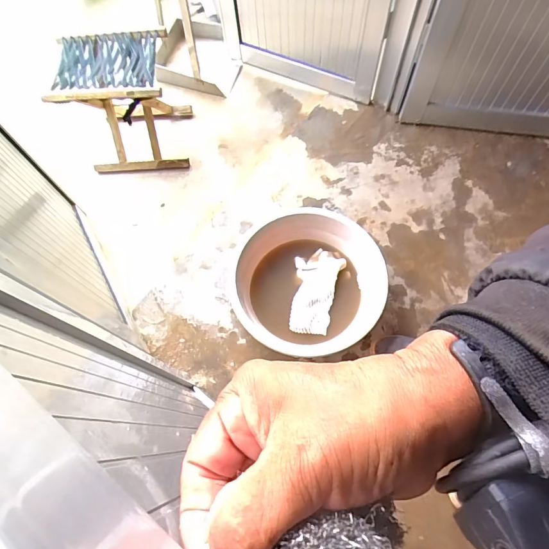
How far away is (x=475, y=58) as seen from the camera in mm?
1045

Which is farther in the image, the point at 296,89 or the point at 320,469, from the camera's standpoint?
the point at 296,89

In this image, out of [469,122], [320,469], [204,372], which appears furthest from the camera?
[469,122]

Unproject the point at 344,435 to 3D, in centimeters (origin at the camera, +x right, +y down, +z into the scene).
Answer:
(2.4, 5.6, 13.4)

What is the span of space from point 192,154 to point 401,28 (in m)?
0.71

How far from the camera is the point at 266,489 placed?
129 mm

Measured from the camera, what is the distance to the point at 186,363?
3.194ft

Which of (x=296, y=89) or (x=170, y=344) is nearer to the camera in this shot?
(x=170, y=344)

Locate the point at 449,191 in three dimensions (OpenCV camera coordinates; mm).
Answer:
(525, -249, 1143)

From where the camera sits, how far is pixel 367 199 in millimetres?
1143

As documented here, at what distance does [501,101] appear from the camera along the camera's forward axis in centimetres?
113.9

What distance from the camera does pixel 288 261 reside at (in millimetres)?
1045

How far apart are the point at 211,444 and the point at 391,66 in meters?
1.29

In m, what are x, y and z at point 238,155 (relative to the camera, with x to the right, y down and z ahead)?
(-0.115, -0.384, 1.232)

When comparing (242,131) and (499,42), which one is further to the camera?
(242,131)

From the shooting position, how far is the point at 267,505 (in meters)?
0.13

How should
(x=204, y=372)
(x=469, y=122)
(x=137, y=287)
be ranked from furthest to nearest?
(x=469, y=122), (x=137, y=287), (x=204, y=372)

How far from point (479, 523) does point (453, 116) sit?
51.28 inches

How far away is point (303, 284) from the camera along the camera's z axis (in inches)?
38.97

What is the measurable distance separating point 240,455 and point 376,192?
1.09m

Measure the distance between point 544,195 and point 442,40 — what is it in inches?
21.14

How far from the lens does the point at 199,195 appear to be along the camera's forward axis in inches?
46.61

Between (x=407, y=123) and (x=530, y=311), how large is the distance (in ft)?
4.18
